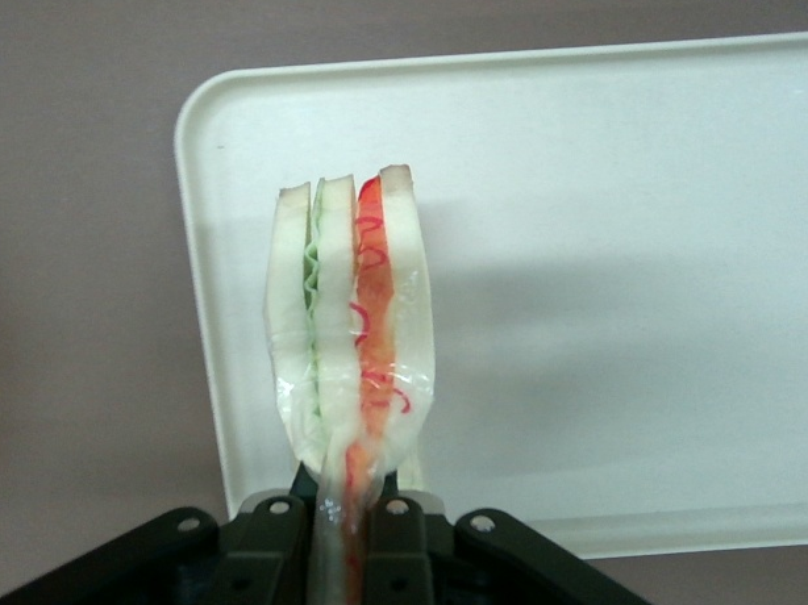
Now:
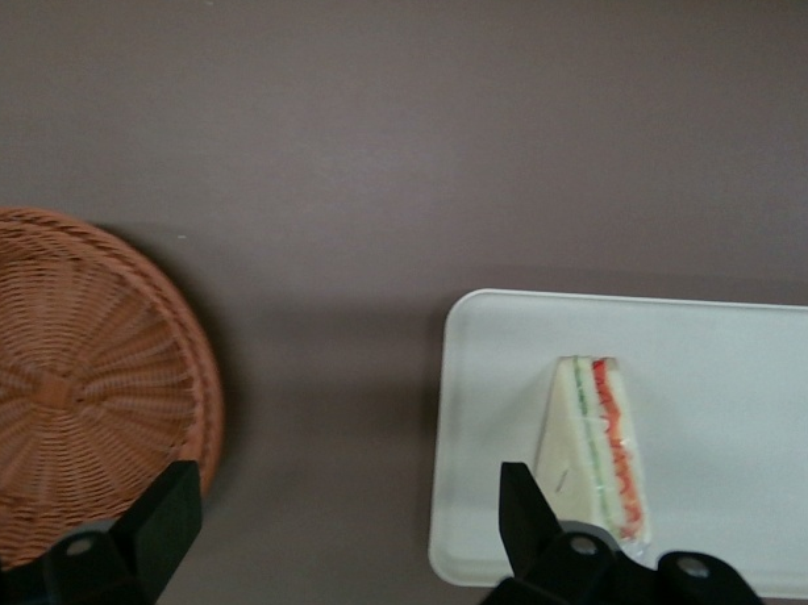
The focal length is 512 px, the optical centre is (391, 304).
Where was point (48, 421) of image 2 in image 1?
out of view
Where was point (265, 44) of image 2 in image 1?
out of view
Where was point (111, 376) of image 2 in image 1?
out of view
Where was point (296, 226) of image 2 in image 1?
out of view
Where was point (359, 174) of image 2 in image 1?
out of view
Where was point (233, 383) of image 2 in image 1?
out of view
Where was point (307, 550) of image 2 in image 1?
[56, 547]
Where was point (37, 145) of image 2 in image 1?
out of view
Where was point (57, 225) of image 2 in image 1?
out of view
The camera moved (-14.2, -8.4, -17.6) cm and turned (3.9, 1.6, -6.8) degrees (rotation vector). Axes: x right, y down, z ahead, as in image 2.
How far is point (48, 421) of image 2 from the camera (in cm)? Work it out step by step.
Same point in image 1: out of view, so can't triangulate
Depth by eye: about 42.1 cm
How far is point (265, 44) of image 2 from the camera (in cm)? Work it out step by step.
Same point in image 1: out of view, so can't triangulate
Depth by eye: about 39.5 cm
